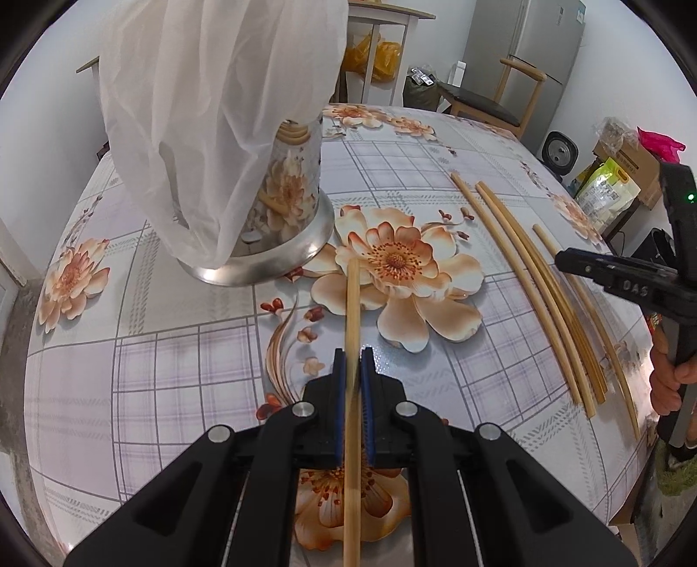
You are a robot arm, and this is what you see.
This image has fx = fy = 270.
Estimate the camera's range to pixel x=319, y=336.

138mm

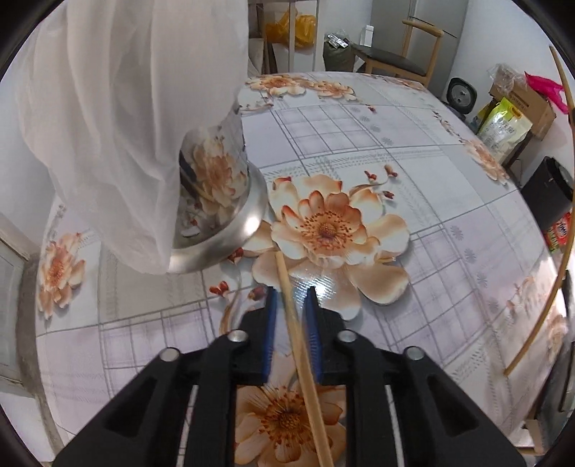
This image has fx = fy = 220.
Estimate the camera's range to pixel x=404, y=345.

113mm

